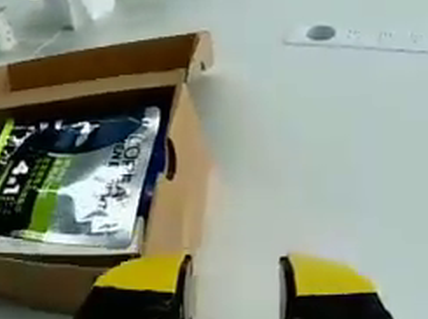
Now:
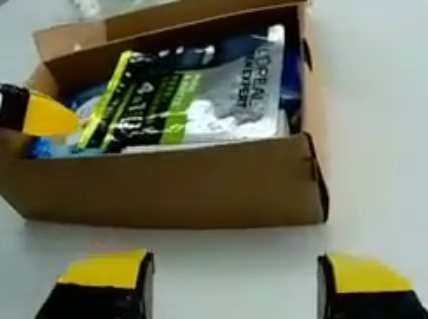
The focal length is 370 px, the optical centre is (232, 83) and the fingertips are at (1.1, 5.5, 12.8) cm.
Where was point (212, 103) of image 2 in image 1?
[75, 199]
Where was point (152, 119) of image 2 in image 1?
[22, 207]
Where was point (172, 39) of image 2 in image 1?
[52, 111]
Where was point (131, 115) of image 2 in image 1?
[5, 197]
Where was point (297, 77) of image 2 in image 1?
[155, 181]
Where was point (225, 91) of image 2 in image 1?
[90, 183]
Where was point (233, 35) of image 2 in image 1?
[110, 115]
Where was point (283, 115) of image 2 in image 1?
[141, 223]
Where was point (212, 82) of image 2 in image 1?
[80, 170]
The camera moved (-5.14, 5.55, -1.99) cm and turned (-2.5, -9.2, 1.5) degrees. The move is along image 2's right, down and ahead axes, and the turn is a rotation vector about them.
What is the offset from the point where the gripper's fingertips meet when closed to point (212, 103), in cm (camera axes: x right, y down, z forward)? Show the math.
In image 1: (75, 199)
Lens distortion: too large to triangulate
Depth by eye ~ 25.9 cm
Right of the camera = (x - centre x) * depth / focal length = (212 - 232) * 25.9 / 370 = -1.4 cm
Down from the camera = (y - centre y) * depth / focal length = (103 - 83) * 25.9 / 370 = 1.4 cm
Offset = (right, down, depth) - fingertips = (-1.4, 1.4, 25.9) - (1.1, 5.5, 12.8) = (-2.5, -4.1, 13.1) cm
Between the fingers? no
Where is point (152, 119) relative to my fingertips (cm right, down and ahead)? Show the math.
In image 1: (22, 207)
Lens distortion: too large to triangulate
Depth by eye ~ 26.6 cm
Right of the camera = (x - centre x) * depth / focal length = (152 - 232) * 26.6 / 370 = -5.8 cm
Down from the camera = (y - centre y) * depth / focal length = (119 - 83) * 26.6 / 370 = 2.6 cm
Offset = (right, down, depth) - fingertips = (-5.8, 2.6, 26.6) - (1.1, 5.5, 12.8) = (-6.9, -2.9, 13.8) cm
Between the fingers? no
